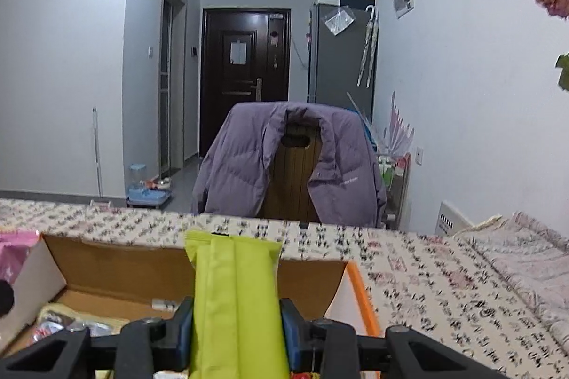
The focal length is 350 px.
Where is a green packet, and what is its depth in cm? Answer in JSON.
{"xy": [237, 321], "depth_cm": 11.1}
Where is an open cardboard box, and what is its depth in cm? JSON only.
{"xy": [124, 265], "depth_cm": 34.4}
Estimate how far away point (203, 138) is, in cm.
477.1
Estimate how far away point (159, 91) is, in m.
3.293
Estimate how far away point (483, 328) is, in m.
0.307
